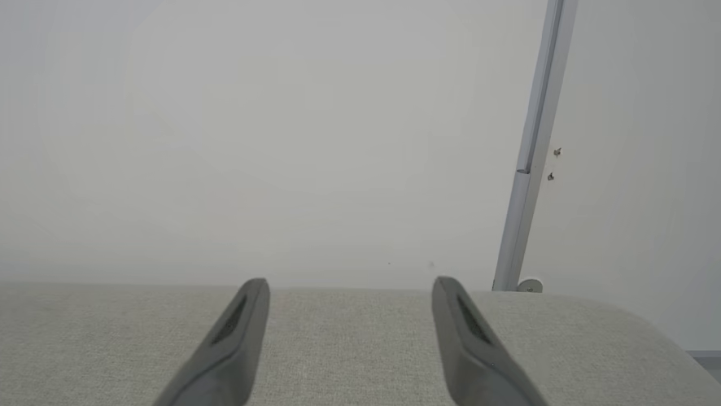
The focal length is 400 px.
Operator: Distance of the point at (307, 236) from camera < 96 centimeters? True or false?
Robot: True.
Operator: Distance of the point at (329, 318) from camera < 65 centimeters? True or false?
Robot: True.
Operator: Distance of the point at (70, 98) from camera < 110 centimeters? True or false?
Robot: True.
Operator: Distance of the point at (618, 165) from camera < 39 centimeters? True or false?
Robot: False.
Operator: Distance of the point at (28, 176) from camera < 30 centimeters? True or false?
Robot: False.
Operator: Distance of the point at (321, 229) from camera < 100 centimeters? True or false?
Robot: True.
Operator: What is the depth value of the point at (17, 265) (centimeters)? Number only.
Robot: 58.0
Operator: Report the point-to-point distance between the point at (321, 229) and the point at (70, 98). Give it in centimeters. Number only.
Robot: 37.4
